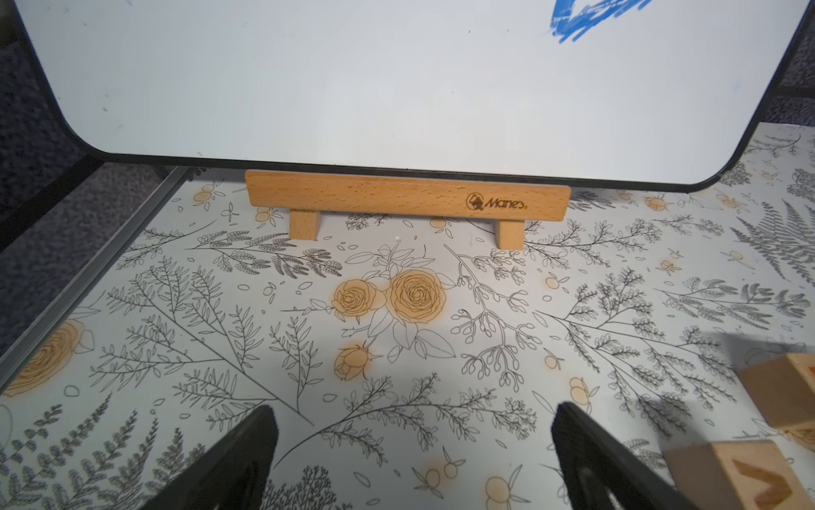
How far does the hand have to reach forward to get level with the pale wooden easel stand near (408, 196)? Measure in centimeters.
Projected onto the approach axis, the distance from the fingertips to the pale wooden easel stand near (408, 196) comes to 10.6 centimeters.
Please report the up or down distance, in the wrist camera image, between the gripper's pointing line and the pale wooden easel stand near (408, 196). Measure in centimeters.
In the wrist camera image, the vertical offset of the pale wooden easel stand near (408, 196) from the gripper's pointing line is 3.8 centimeters up.
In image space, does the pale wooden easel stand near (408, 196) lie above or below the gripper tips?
The pale wooden easel stand near (408, 196) appears above the gripper tips in the frame.
